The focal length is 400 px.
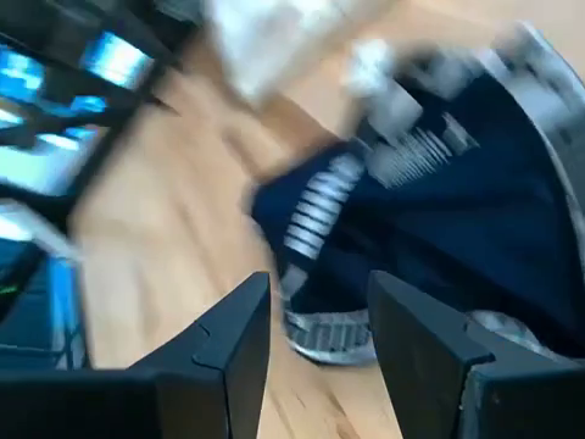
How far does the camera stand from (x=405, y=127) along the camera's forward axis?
0.904 feet

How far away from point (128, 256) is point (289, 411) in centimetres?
33.2

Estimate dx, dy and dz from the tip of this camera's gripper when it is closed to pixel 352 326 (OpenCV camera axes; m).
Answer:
(0.030, 0.050, 0.146)

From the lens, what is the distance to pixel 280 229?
320mm

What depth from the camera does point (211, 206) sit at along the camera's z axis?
1.459 feet

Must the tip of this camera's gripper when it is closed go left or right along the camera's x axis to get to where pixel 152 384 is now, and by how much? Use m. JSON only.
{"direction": "left", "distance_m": 0.021}

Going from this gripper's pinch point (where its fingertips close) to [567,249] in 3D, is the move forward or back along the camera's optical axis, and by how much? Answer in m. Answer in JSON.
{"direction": "forward", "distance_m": 0.089}

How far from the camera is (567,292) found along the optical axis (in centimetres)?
19.3

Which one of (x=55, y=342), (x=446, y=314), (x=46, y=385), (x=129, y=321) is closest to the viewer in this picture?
(x=46, y=385)

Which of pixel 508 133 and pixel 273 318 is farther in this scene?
pixel 273 318

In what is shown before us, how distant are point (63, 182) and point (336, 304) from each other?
609 millimetres

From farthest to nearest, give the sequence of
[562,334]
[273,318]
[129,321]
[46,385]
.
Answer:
[129,321]
[273,318]
[562,334]
[46,385]

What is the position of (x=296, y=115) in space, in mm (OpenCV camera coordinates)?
(4, -106, 405)

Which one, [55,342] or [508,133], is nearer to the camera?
[508,133]

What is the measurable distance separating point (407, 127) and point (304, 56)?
0.620 ft

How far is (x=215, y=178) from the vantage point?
1.503ft

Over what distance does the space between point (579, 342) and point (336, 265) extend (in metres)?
0.141

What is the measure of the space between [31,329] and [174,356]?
3.022 metres

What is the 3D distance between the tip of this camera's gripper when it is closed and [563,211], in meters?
0.161

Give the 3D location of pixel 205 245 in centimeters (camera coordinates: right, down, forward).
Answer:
(-9.4, 2.8, 42.7)

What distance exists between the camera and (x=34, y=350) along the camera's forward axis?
2411mm

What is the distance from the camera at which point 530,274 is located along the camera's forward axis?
20.5 centimetres

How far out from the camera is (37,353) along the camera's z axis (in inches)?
94.77

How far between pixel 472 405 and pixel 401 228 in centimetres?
20.5

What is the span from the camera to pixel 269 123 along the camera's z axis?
0.429m

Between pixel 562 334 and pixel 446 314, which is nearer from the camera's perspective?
pixel 446 314

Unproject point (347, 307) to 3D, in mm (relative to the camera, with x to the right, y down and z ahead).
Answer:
(36, 58, 262)
